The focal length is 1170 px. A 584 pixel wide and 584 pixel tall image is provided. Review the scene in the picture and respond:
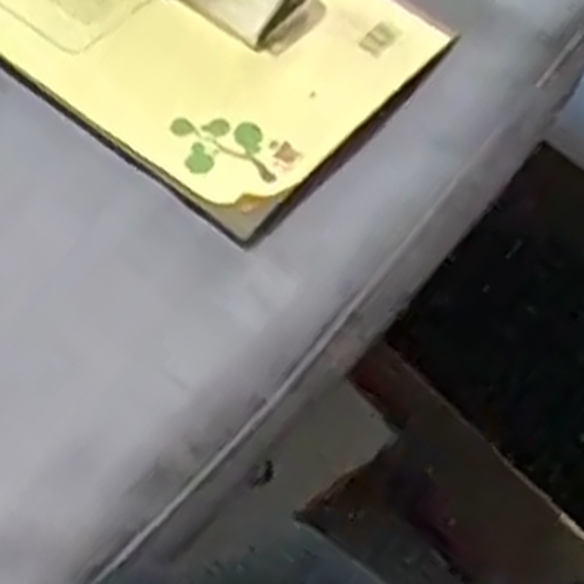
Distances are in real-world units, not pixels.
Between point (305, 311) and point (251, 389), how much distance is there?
0.041m

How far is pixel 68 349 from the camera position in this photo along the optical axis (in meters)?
0.409

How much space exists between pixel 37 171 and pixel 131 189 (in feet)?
0.125

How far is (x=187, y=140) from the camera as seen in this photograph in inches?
18.23

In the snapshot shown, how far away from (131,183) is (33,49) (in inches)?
3.11

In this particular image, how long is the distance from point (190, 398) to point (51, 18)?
0.627ft

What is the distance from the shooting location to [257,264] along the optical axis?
43.8cm

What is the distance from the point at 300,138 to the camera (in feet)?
1.524

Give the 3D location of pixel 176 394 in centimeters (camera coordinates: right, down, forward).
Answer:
(-3.9, 3.5, 39.8)

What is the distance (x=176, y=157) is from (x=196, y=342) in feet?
0.275

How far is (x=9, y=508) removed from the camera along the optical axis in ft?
1.233

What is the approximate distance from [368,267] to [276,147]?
0.060 meters

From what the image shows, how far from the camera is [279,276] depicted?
0.439 metres

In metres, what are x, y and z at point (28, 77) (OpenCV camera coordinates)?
(-0.109, -0.089, 0.477)

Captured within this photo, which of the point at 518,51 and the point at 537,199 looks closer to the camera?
the point at 518,51

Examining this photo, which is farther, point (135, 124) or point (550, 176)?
point (550, 176)

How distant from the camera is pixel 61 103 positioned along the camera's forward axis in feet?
1.547

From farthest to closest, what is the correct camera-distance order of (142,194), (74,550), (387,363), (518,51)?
1. (387,363)
2. (518,51)
3. (142,194)
4. (74,550)

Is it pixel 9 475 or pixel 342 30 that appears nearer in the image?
pixel 9 475

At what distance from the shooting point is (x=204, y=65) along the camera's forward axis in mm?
483

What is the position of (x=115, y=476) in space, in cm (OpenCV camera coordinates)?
(-5.8, 6.1, 38.5)

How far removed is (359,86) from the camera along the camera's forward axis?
0.481 meters

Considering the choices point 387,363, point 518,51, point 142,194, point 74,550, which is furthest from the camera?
point 387,363
